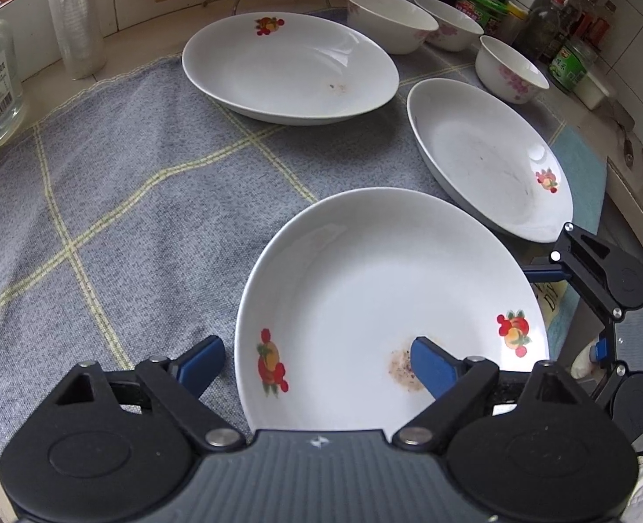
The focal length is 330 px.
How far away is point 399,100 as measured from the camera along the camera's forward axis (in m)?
0.280

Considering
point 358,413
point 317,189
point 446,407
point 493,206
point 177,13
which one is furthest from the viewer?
point 177,13

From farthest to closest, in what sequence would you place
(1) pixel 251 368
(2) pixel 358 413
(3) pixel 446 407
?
1. (2) pixel 358 413
2. (1) pixel 251 368
3. (3) pixel 446 407

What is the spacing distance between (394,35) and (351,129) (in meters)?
0.147

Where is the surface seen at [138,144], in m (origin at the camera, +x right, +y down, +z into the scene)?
(-0.128, -0.082, 0.194)

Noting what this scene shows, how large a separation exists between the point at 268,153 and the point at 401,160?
103 mm

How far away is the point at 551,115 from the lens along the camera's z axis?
0.381m

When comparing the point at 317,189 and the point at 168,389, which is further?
the point at 317,189

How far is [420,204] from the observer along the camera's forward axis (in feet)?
0.613

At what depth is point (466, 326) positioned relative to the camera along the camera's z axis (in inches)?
7.41

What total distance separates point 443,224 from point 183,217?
0.155 meters

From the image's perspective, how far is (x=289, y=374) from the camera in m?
0.150

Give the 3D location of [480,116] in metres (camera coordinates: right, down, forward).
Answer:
(0.162, -0.147, 0.282)

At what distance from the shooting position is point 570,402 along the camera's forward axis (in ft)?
0.212

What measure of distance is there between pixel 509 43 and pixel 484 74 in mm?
320

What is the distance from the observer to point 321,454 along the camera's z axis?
0.054 meters

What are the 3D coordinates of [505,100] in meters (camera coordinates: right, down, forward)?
(0.238, -0.208, 0.338)

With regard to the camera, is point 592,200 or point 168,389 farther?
point 592,200

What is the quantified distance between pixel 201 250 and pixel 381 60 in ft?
0.762

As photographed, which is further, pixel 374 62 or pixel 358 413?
pixel 374 62

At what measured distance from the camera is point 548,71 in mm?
474

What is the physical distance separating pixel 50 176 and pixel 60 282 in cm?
8.9

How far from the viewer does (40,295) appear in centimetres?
14.0
